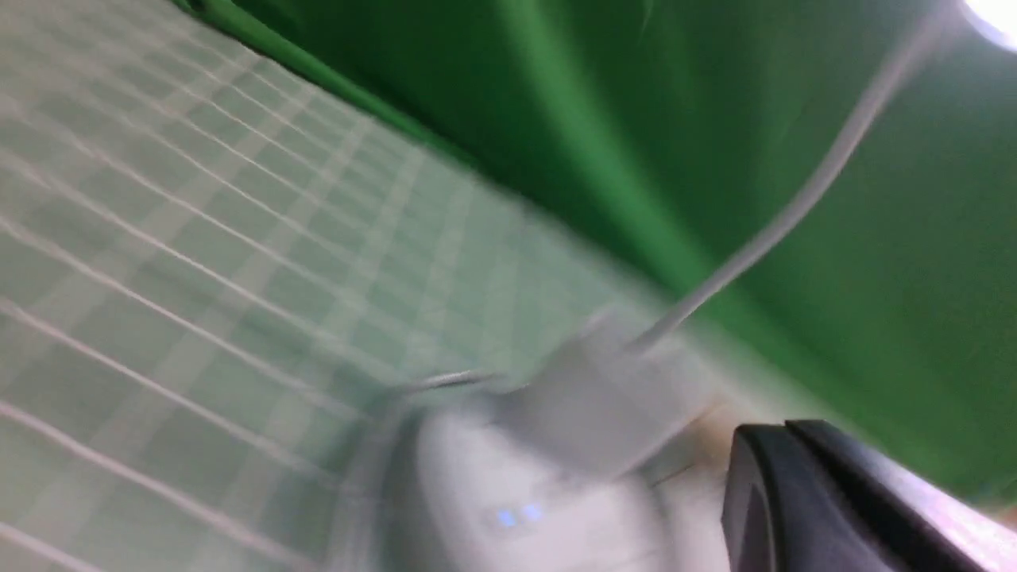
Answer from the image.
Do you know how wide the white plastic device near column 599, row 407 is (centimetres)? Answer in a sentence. To grasp the white plastic device near column 599, row 407, the gripper must open about 7.7 cm.
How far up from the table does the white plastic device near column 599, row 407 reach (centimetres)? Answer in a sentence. The white plastic device near column 599, row 407 rises 8.9 cm from the table.
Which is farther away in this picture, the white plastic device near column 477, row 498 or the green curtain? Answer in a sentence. Comparing how far the white plastic device near column 477, row 498 and the green curtain are from the camera, the farther is the green curtain.
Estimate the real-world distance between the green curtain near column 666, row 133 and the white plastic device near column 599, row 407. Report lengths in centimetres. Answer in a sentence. The segment joining the green curtain near column 666, row 133 and the white plastic device near column 599, row 407 has a length of 35.1 cm.
